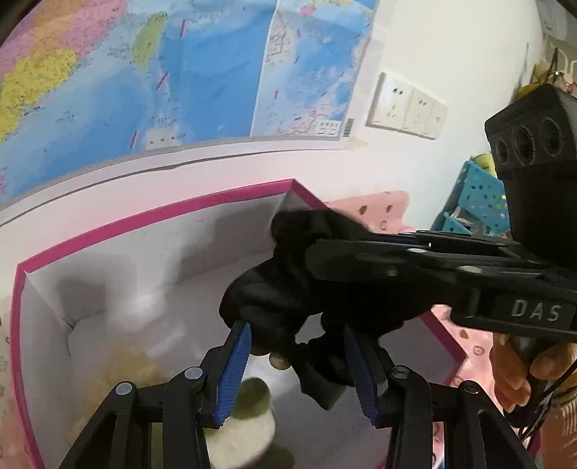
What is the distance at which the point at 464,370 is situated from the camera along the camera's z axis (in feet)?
0.738

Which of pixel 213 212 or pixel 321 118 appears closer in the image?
pixel 213 212

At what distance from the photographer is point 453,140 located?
1.620 ft

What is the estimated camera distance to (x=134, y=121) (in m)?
0.161

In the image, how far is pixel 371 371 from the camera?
72 mm

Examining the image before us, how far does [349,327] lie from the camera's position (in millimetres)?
102

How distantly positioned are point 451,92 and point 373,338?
534mm

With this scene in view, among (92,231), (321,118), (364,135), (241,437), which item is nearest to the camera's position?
(241,437)

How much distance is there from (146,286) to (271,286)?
0.182m

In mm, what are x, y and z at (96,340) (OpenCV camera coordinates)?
(-199, 100, 177)

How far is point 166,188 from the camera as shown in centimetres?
22.1

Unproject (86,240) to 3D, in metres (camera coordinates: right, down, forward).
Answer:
(-0.166, -0.001, 0.153)

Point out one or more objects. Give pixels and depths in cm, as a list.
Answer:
- open pink box (145, 218): 18.2 cm
- teal basket (473, 198): 66.1 cm

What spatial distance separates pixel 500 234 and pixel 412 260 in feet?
2.751

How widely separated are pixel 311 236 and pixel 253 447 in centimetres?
13.6

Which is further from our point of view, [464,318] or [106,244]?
[106,244]

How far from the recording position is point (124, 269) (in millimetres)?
195

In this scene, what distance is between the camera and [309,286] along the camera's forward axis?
11.3 cm
